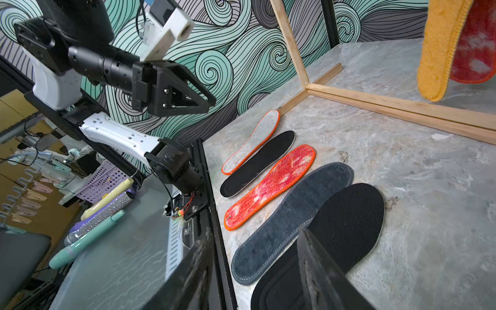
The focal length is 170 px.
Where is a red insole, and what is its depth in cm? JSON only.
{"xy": [290, 169], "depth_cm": 38.2}
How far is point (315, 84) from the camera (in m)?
0.53
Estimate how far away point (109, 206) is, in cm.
65.5
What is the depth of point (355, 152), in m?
0.34
